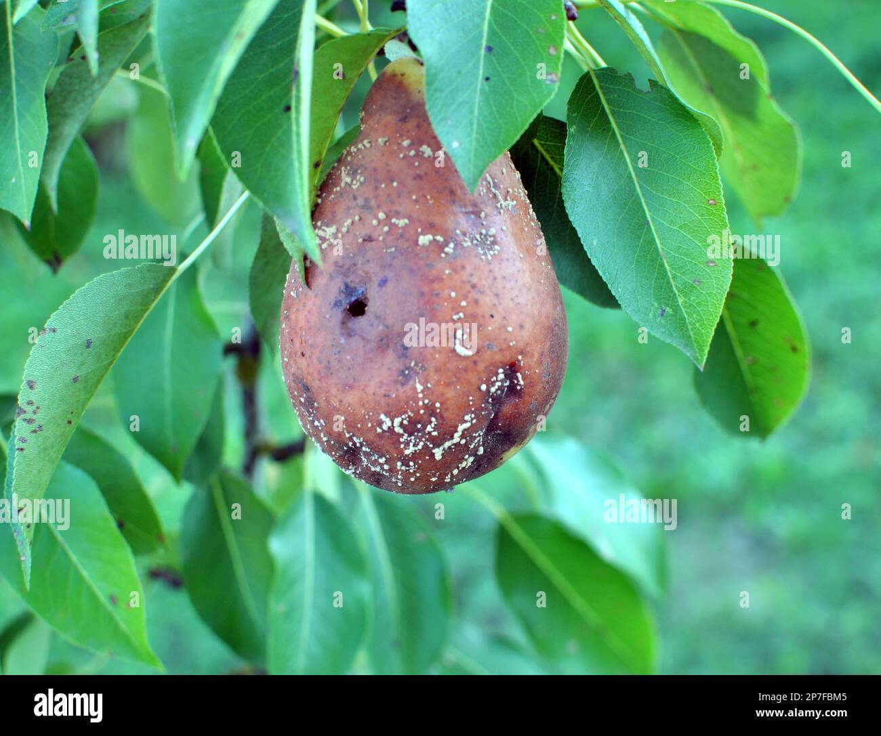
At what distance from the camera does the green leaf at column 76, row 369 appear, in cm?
32.1cm
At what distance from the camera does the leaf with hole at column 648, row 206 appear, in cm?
30.9cm
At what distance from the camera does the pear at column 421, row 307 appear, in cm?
29.4cm
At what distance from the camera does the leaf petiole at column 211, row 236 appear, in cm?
32.7cm
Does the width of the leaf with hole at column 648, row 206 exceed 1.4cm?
yes
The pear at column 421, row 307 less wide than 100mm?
yes
